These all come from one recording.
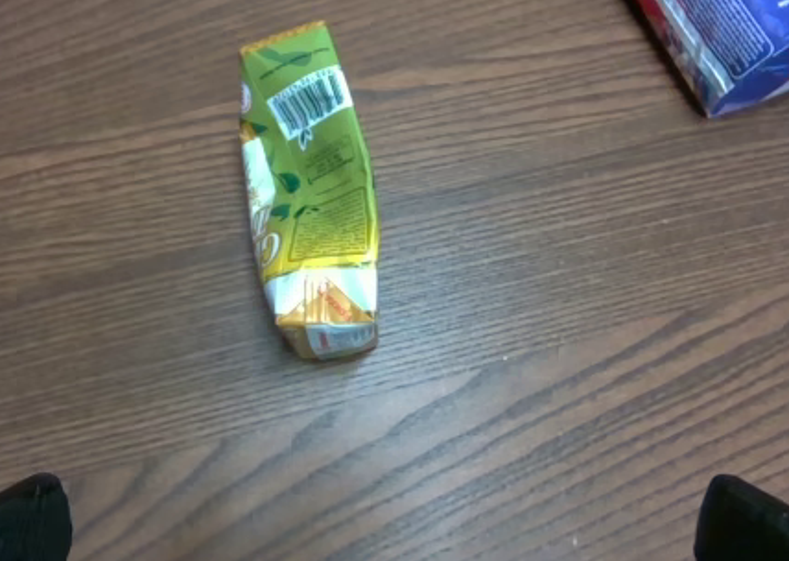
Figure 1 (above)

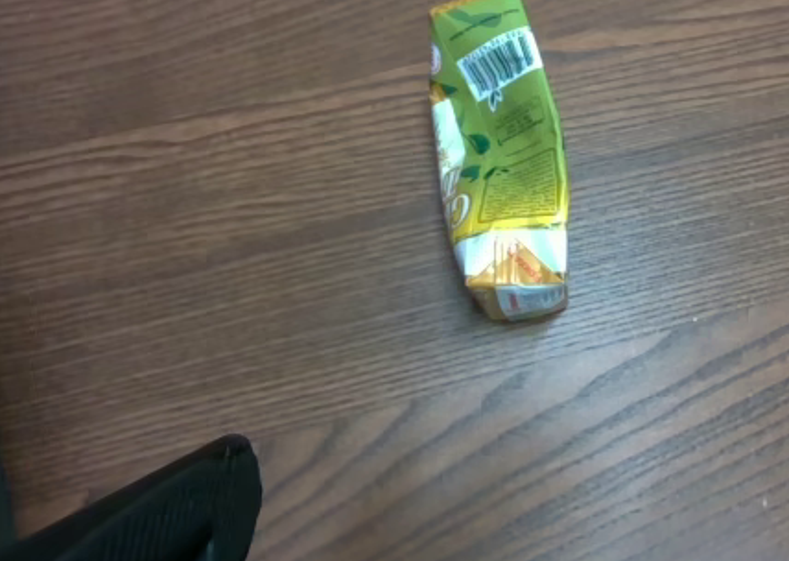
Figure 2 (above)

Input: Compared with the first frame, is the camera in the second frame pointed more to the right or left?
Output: Left
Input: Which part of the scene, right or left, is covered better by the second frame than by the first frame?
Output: Left
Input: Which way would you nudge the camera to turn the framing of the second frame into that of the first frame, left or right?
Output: Right
